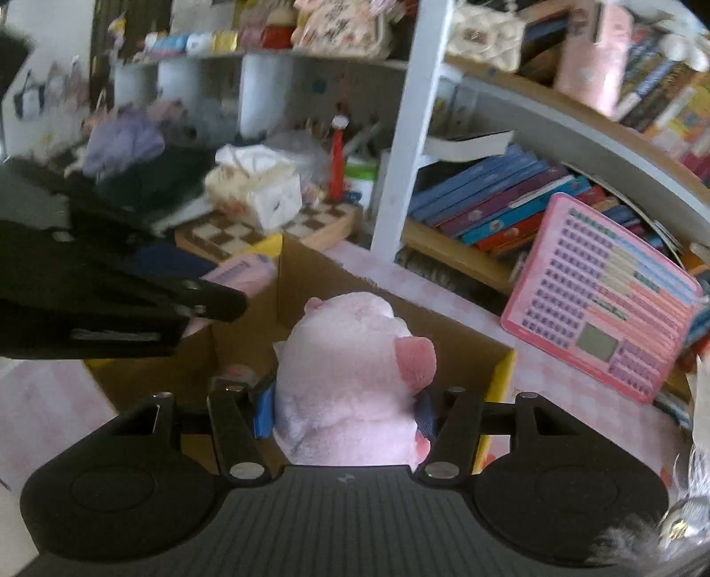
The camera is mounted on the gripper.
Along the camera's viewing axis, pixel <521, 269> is 44 cm out.
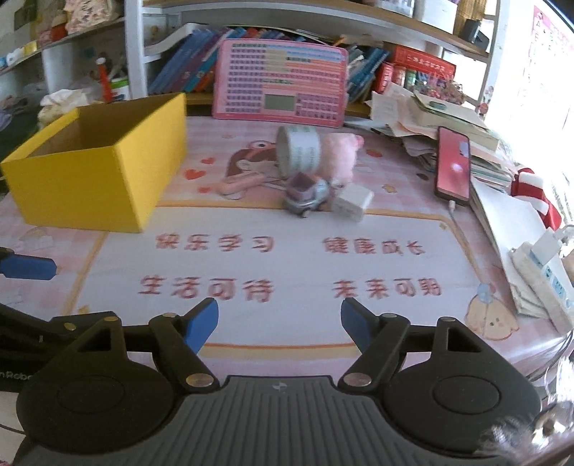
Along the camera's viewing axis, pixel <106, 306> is 22 cm out.
